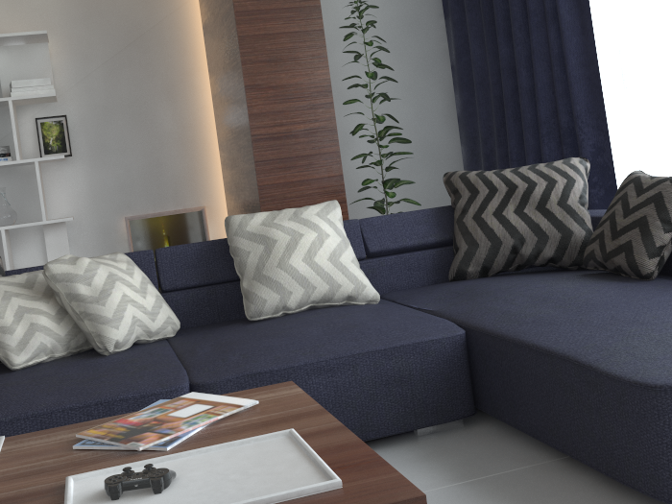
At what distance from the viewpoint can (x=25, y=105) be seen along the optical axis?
498cm

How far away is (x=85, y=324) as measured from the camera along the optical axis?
2.74m

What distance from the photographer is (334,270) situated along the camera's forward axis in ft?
10.1

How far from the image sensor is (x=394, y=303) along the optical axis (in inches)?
122

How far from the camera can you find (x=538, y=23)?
178 inches

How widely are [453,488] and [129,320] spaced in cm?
123

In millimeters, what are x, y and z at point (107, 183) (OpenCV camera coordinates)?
(-1405, -418, 5150)

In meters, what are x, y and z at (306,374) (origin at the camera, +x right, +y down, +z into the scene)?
(-0.08, 0.34, 2.40)

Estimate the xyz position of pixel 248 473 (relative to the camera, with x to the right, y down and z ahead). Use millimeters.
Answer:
(-142, 357, 1393)

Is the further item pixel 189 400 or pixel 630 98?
pixel 630 98

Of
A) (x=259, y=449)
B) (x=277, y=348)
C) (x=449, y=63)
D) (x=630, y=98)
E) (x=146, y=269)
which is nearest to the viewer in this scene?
(x=259, y=449)

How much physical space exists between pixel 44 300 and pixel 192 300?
57cm

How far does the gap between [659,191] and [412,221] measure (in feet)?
3.31

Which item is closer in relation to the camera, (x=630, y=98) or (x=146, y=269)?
(x=146, y=269)

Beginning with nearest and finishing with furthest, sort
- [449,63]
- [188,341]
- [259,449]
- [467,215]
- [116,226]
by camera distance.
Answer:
[259,449], [188,341], [467,215], [116,226], [449,63]

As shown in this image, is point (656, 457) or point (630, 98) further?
point (630, 98)

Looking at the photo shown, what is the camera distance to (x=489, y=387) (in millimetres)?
2521

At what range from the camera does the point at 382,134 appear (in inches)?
197

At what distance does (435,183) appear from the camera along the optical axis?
18.5 feet

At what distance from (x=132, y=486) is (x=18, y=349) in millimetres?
1437

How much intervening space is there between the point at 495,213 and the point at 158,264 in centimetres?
132

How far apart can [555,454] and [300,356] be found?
2.41ft

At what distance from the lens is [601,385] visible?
195 cm
